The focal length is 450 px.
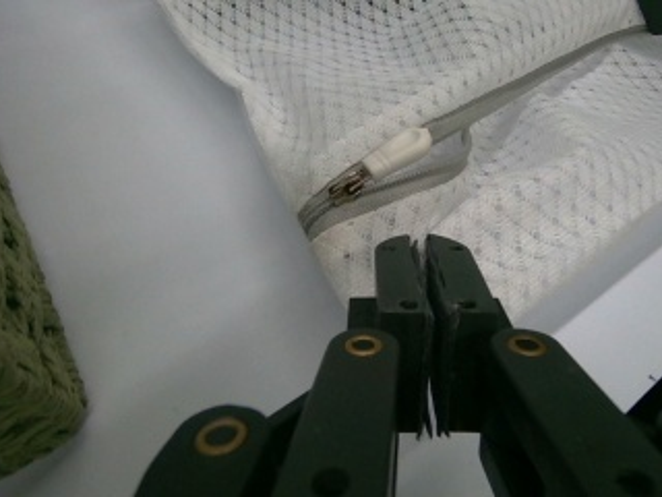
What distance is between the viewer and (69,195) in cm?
16.4

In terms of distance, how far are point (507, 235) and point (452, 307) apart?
7.5 cm

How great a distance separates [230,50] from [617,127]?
165mm

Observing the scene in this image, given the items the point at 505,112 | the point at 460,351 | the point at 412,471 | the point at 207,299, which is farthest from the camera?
the point at 505,112

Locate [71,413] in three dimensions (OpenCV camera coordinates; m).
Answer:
(-0.062, 0.039, 0.113)

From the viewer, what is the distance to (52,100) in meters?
0.19

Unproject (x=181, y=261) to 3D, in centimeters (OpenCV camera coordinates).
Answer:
(-4.8, 0.4, 15.0)

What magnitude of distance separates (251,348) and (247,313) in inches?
0.45

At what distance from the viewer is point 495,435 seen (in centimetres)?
6.9

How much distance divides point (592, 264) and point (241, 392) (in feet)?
0.40

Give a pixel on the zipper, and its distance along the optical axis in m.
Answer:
(352, 187), 0.130 m

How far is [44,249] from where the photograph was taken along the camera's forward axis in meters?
0.15

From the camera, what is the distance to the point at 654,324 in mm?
138

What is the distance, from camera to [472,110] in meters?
0.17

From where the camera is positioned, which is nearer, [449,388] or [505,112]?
[449,388]

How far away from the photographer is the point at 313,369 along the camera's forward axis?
5.15 inches

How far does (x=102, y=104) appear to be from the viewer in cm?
19.1

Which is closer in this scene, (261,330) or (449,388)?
(449,388)
